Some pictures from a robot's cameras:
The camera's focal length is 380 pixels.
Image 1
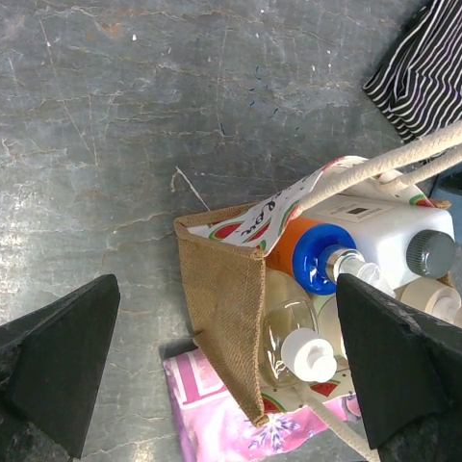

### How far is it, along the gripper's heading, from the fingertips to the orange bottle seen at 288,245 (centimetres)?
9.4 centimetres.

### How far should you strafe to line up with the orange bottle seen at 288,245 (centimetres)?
4.7 centimetres to the right.

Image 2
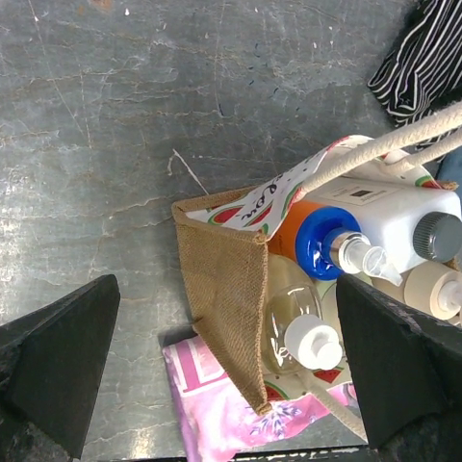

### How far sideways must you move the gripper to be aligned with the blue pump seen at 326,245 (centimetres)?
7.0 centimetres to the right.

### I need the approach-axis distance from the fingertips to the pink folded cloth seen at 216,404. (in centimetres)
2.3 centimetres.

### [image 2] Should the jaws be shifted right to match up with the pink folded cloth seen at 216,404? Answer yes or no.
No.

